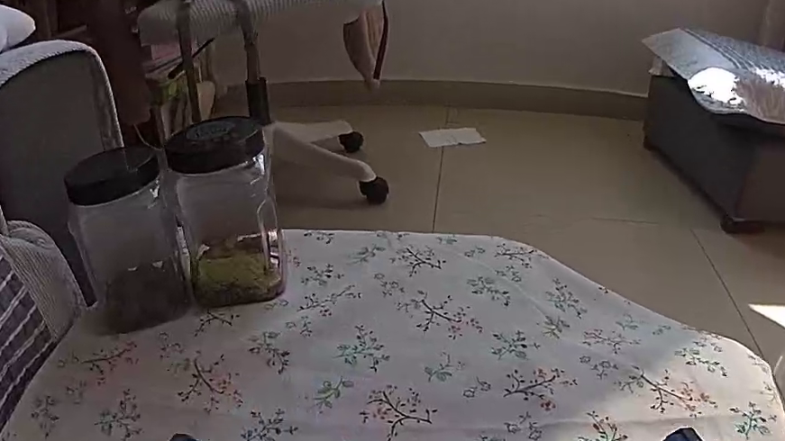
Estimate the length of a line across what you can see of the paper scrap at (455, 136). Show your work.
True size: about 16.9 cm
Edges: (423, 139), (481, 134)
Size in the image = sqrt((481 - 423)^2 + (139 - 134)^2) = 58 px
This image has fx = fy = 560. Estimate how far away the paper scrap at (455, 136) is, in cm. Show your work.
Distance = focal length * true size / size in the image = 560 * 16.9 / 58 = 163.2 cm
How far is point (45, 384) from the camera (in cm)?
41.1
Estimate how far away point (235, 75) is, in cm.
176.5
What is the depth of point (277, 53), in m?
1.76
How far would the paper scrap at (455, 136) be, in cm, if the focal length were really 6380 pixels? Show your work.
Distance = focal length * true size / size in the image = 6380 * 16.9 / 58 = 1859.0 cm
